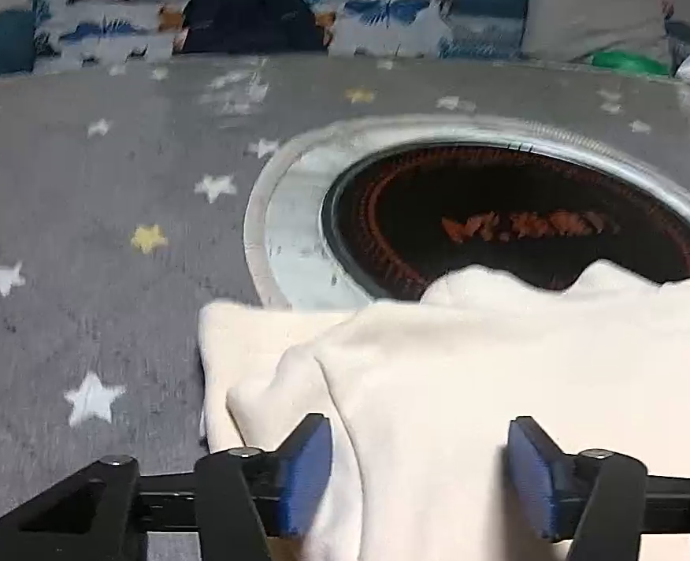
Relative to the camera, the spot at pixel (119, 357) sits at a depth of 8.6 in.
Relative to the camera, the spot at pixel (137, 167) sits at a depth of 13.8 in.
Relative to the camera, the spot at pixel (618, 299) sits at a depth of 9.4 in.
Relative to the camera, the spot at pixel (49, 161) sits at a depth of 14.2 in.
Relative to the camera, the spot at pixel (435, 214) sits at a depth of 12.9 in.
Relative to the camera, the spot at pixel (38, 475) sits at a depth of 6.7 in.
